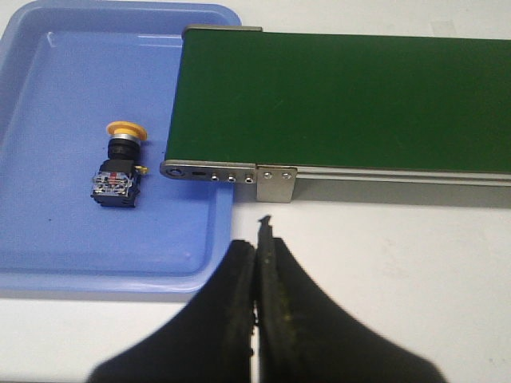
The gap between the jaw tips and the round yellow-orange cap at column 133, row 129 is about 11.5 in.
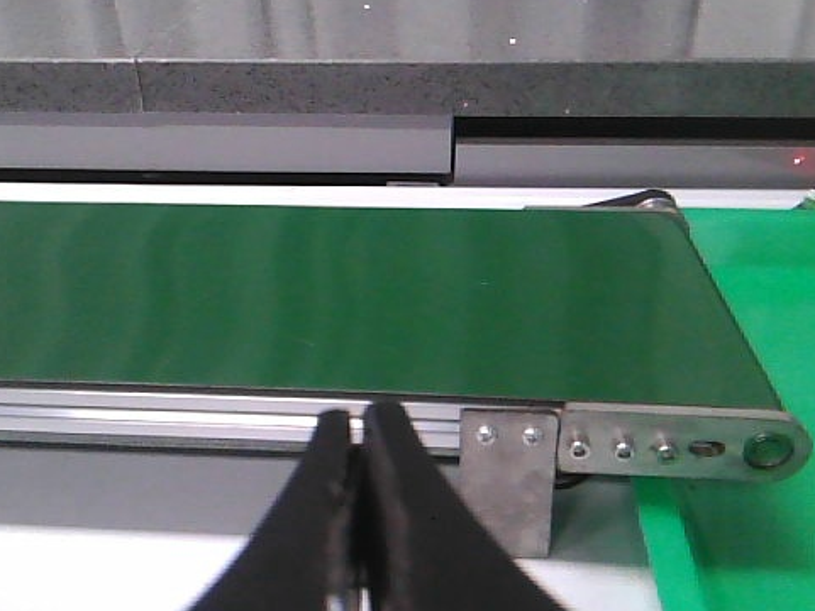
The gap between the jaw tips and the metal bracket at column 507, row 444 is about 6.8 in.
